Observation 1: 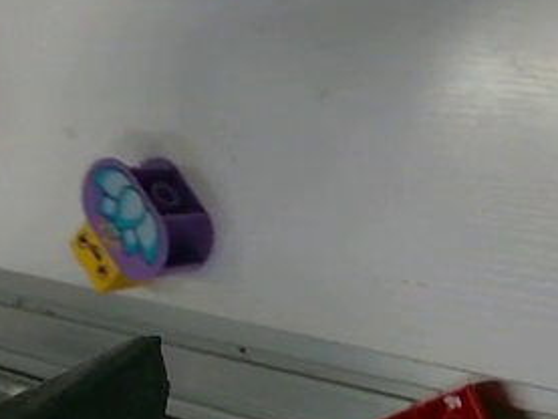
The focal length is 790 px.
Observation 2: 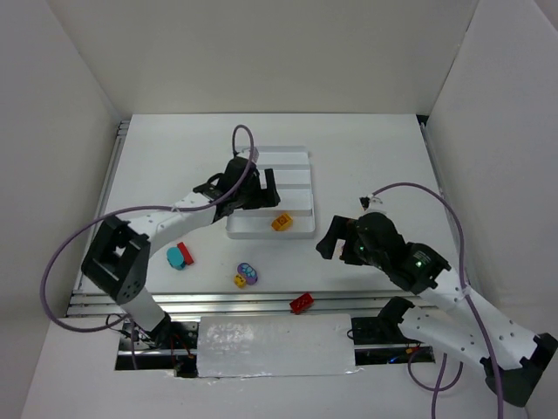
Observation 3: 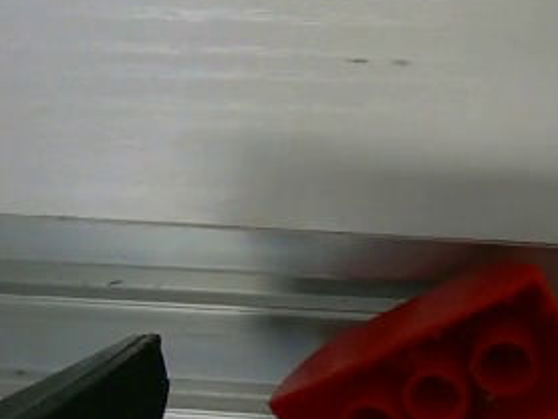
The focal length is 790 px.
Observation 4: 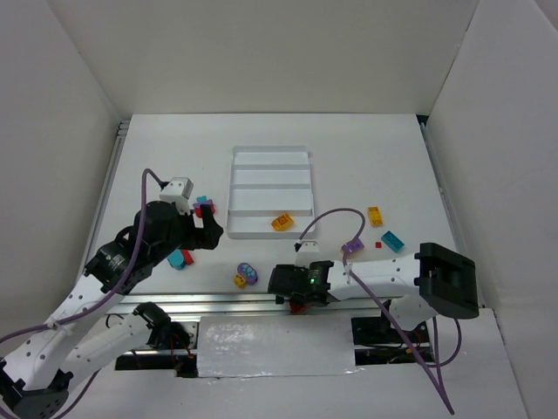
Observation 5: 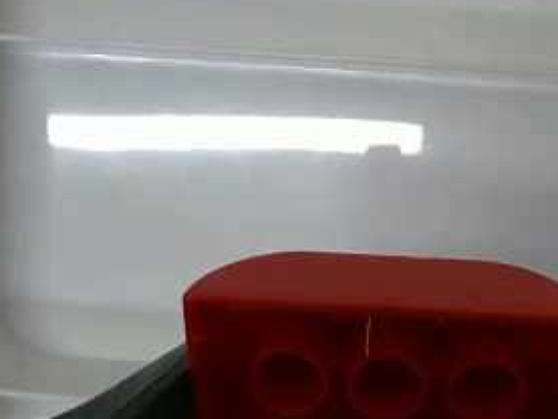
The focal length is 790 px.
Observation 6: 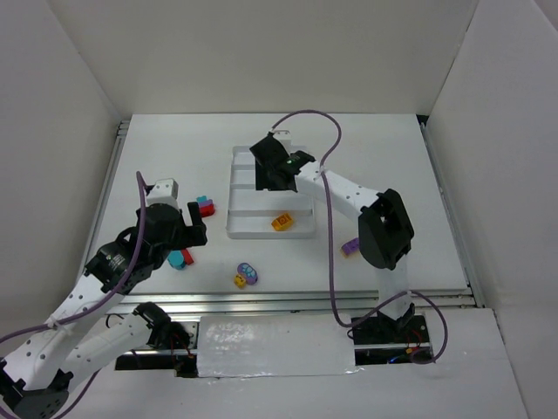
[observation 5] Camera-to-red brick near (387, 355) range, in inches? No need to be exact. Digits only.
5
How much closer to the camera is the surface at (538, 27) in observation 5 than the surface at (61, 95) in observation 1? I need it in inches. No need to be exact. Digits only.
9
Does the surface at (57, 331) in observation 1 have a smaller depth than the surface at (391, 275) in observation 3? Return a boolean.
False
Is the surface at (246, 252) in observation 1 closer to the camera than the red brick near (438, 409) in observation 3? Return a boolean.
False
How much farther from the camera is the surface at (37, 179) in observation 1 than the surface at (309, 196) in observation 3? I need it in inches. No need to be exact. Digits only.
12
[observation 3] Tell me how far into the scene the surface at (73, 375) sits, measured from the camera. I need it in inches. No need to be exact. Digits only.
5
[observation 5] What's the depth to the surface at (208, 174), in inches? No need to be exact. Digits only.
10
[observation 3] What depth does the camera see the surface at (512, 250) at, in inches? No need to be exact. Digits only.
6
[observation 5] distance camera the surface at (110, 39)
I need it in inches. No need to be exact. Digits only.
10
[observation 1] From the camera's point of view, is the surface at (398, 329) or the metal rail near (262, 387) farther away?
metal rail near (262, 387)
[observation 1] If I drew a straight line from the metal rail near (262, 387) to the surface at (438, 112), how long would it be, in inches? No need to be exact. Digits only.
7
